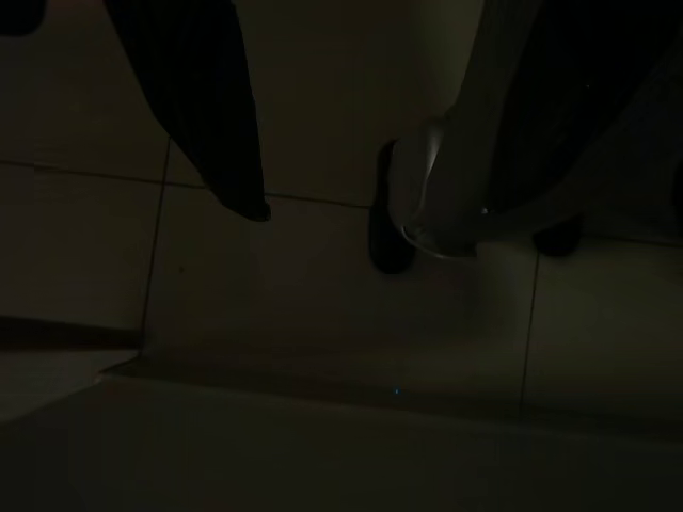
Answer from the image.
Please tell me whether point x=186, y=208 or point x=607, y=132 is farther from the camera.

Point x=186, y=208

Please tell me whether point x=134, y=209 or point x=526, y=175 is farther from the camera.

Point x=134, y=209

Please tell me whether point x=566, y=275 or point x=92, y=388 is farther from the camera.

Point x=566, y=275

